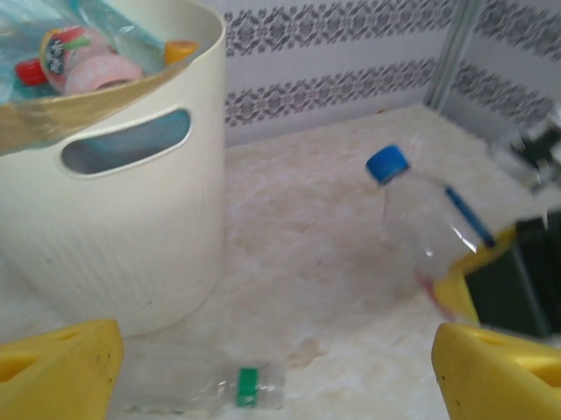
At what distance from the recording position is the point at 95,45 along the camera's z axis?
0.901 ft

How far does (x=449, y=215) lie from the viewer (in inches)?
9.74

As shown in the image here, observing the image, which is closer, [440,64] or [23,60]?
[23,60]

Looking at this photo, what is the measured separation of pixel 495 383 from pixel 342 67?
0.726 metres

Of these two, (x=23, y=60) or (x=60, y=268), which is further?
(x=23, y=60)

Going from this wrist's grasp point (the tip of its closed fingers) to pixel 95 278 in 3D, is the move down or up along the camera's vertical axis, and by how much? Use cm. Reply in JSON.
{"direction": "down", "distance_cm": 2.3}

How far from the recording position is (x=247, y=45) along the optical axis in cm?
58.5

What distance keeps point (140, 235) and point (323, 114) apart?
1.893 ft

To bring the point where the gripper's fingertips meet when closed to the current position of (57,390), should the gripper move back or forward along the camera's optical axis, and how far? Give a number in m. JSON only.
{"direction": "back", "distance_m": 0.025}

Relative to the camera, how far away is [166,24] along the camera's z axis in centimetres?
35.1

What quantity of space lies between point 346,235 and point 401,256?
0.085 metres

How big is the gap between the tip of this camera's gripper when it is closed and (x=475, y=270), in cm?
17.0

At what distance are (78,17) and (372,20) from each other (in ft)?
1.769

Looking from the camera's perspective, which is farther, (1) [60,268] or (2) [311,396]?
(2) [311,396]

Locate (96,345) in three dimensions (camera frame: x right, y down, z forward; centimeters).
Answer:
(-4.3, 3.2, 8.3)

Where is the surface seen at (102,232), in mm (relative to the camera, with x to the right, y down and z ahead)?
(-131, 15, 260)

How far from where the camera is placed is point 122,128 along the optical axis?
0.695 ft

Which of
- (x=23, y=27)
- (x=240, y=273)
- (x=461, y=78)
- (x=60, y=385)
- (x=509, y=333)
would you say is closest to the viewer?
(x=60, y=385)

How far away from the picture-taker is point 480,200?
0.599 meters

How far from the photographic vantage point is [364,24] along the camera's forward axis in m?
0.668

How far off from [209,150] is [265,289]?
223mm

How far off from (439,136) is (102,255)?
2.354ft

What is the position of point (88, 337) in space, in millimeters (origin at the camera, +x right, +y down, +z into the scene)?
(-43, 29, 79)

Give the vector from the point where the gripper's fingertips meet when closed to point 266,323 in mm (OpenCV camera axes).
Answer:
(-10, 99, 322)

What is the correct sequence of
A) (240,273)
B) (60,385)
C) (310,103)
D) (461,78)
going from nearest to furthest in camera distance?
(60,385) < (240,273) < (310,103) < (461,78)

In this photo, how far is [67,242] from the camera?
0.260 m

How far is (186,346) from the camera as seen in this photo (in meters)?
0.391
